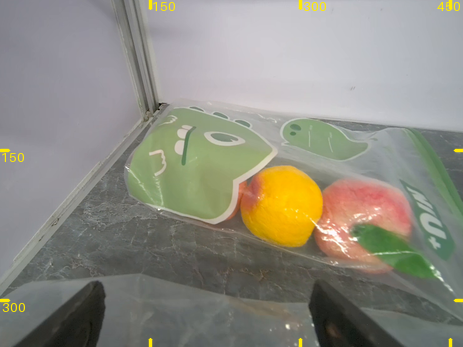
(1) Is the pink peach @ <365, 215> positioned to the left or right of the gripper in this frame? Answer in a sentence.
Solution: I'd say right.
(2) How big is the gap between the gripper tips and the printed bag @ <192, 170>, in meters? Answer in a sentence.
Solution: I estimate 0.131 m.
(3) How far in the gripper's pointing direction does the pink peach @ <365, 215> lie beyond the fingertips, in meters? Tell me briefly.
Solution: Approx. 0.070 m.
